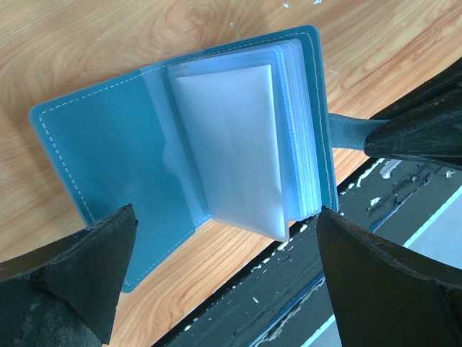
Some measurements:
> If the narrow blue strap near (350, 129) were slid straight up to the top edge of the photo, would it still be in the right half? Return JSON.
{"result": "yes"}
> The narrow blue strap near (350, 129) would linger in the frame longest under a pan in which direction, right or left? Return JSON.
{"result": "right"}
